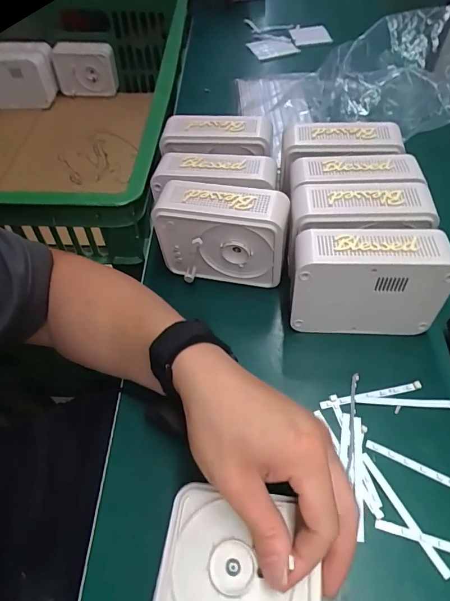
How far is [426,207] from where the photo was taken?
1.092ft

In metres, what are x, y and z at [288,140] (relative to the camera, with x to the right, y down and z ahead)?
(0.067, -0.168, 0.412)

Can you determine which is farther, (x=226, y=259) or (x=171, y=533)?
(x=226, y=259)

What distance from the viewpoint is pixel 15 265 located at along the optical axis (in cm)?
33.1

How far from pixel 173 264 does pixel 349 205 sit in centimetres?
18.7

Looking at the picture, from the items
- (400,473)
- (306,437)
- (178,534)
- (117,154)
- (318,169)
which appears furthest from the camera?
(117,154)

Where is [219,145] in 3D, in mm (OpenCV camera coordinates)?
(-6, -169, 425)

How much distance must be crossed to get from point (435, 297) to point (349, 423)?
12.6cm

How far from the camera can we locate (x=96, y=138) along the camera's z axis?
818 mm

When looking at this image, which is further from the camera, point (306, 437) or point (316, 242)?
point (316, 242)

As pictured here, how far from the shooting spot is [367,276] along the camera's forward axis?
314 millimetres

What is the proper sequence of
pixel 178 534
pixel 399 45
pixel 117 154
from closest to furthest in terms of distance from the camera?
1. pixel 178 534
2. pixel 399 45
3. pixel 117 154

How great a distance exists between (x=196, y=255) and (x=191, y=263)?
0.017 meters

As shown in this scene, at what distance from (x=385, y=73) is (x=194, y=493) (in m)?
0.514

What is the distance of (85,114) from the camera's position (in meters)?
0.879

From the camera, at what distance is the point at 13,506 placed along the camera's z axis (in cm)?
42.2

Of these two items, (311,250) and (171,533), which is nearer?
(171,533)

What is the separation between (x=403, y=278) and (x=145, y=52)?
0.864 meters

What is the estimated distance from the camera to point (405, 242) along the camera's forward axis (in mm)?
310

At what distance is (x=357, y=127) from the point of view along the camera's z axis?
40.7 centimetres

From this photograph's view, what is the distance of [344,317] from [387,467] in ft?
0.419

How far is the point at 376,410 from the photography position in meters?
0.332

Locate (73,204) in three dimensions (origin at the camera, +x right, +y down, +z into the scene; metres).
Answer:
(-0.151, -0.096, 0.390)
